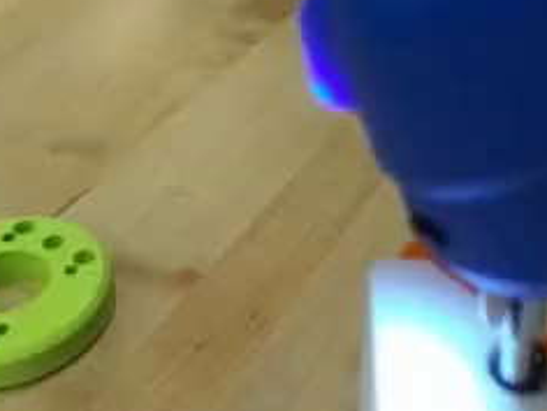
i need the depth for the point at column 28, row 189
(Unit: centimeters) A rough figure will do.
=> Approximately 46 centimeters
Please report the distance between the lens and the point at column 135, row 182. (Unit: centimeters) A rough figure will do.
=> Approximately 46 centimeters
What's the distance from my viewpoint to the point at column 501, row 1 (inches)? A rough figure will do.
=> Approximately 3 inches
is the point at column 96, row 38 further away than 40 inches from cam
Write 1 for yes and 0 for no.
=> 0
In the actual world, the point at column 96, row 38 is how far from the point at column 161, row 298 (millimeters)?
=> Approximately 252 millimeters
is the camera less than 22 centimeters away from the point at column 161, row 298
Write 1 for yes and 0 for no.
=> 0
